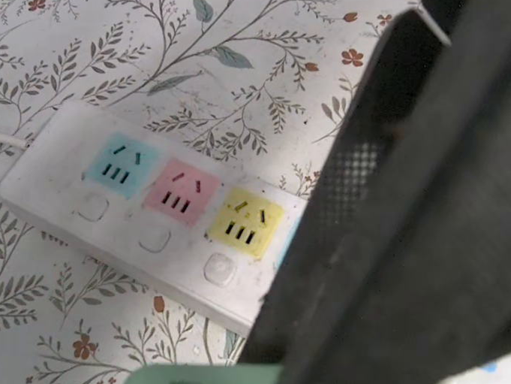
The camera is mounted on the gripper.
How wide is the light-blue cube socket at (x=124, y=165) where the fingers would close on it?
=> 4 cm
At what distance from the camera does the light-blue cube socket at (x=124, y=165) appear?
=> 31 cm
